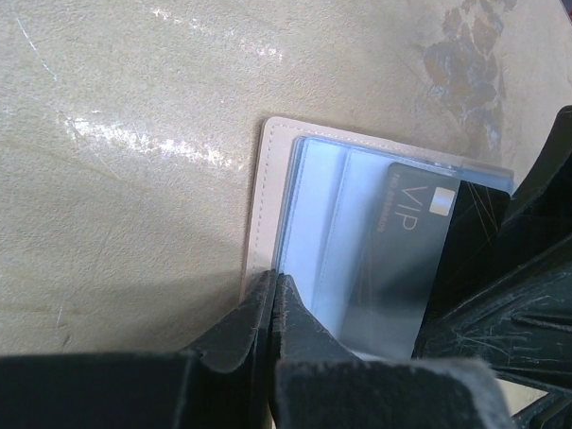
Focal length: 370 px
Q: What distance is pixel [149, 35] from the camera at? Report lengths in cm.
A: Around 12cm.
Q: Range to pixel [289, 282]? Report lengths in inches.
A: Somewhere near 5in.
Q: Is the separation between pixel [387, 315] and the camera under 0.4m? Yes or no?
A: yes
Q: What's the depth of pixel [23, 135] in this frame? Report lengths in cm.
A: Looks like 10cm.
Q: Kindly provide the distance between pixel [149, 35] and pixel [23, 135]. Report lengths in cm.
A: It's about 5cm.
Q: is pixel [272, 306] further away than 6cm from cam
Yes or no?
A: yes
